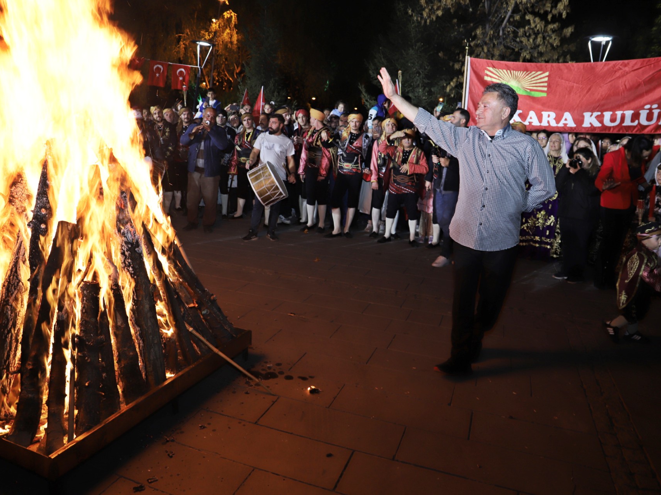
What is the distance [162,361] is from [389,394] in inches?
64.7

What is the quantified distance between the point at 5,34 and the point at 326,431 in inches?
137

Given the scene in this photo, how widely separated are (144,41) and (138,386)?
21854 millimetres

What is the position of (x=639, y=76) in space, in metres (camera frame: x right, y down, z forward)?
(4.79, -2.66, 8.15)

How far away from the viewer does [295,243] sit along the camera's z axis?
29.1 feet

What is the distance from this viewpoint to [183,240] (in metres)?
8.58

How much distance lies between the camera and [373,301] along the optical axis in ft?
19.6

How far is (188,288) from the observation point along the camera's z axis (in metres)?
3.95

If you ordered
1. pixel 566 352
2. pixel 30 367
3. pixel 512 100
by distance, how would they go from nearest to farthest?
pixel 30 367
pixel 512 100
pixel 566 352

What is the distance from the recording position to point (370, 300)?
6.00 meters

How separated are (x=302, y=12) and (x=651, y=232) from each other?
3274 cm

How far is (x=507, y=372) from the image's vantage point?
4.30 meters

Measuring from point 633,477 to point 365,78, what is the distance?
3482cm

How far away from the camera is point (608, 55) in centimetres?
2536

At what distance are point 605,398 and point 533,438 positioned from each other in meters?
0.99

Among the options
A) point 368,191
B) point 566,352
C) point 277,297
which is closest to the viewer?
point 566,352

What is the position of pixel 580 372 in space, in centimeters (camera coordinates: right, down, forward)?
(210, 105, 439)

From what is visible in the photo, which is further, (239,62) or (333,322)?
(239,62)

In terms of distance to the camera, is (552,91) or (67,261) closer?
(67,261)

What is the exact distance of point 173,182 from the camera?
1085cm

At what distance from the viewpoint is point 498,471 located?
3009 mm

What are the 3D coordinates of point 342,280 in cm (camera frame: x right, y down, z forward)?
(16, 44, 671)

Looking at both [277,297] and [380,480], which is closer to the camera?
[380,480]
